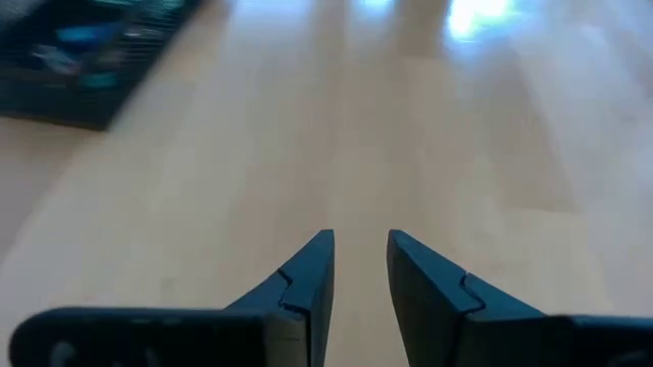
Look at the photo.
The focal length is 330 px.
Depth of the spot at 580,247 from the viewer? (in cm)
approx. 16.6 centimetres
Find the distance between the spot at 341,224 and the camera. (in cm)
approx. 16.4 centimetres
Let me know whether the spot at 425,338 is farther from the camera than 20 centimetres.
no
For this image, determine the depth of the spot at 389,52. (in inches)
approx. 9.9 inches
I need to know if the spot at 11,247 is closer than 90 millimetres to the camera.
no
